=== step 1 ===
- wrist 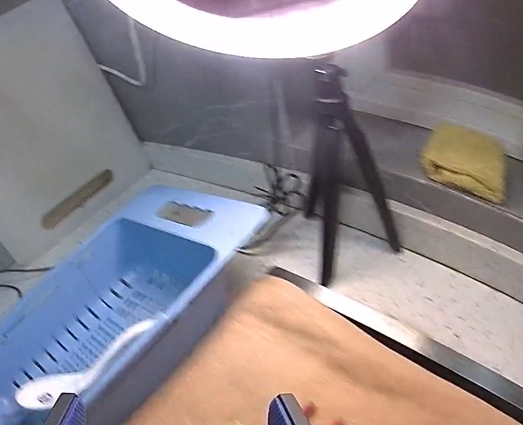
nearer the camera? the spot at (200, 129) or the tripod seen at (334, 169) the tripod seen at (334, 169)
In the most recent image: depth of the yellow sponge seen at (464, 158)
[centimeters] 34.3 cm
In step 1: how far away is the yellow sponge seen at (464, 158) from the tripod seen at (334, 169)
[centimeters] 14.0 cm
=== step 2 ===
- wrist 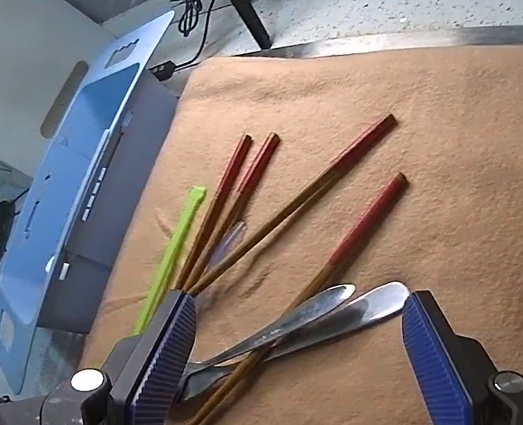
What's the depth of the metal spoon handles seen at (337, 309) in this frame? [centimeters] 21.3 cm
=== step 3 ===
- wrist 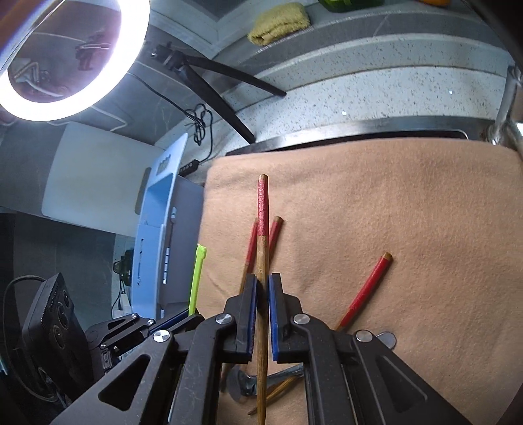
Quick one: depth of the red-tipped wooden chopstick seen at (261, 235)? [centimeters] 13.2 cm
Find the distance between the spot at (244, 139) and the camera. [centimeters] 31.4 cm
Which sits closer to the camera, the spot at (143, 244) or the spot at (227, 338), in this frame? the spot at (227, 338)
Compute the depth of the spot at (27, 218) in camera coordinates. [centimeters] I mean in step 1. 49.7 cm
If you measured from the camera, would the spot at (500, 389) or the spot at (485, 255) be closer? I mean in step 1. the spot at (500, 389)
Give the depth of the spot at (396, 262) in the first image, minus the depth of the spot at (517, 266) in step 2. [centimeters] 23.6 cm
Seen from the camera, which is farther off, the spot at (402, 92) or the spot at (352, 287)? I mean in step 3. the spot at (402, 92)
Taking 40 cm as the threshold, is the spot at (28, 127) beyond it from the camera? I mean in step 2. yes
